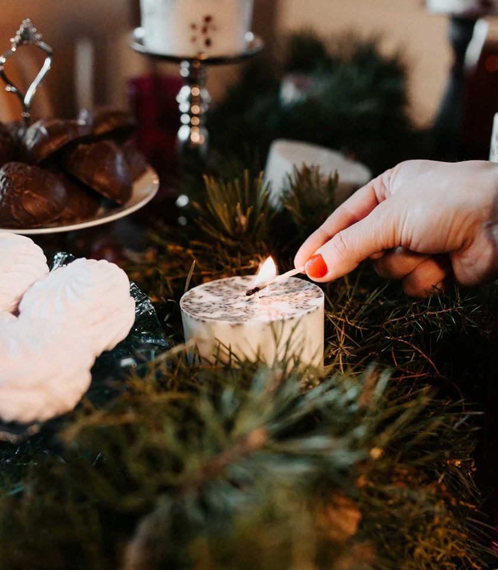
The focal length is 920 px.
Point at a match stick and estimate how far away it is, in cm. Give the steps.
Location: (275, 281)
Opposite edges: (245, 294), (303, 267)
Span in pixels = sqrt((303 - 245)^2 + (294 - 267)^2) = 64 px
Actual span ≈ 3.4 cm
Distance from the camera = focal length * actual span / span in pixels = 920 * 3.4 / 64 = 48.9 cm
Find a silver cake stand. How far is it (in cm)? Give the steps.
Location: (194, 88)
Opposite edges: (191, 154), (198, 54)
Span in pixels = sqrt((198 - 191)^2 + (154 - 54)^2) = 100 px
Actual span ≈ 8.0 cm
Distance from the camera = focal length * actual span / span in pixels = 920 * 8.0 / 100 = 73.6 cm
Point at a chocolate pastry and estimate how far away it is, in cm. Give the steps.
Location: (101, 168)
Opposite edges: (72, 148), (131, 190)
Span in pixels = sqrt((131 - 72)^2 + (190 - 148)^2) = 72 px
Actual span ≈ 4.7 cm
Distance from the camera = focal length * actual span / span in pixels = 920 * 4.7 / 72 = 60.1 cm
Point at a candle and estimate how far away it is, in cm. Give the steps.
Location: (255, 320)
Opposite edges: (181, 315), (322, 322)
Span in pixels = sqrt((322 - 181)^2 + (322 - 315)^2) = 141 px
Actual span ≈ 7.0 cm
Distance from the camera = focal length * actual span / span in pixels = 920 * 7.0 / 141 = 45.7 cm
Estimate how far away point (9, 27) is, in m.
0.749
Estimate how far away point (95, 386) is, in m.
0.435
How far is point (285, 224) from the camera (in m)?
0.593
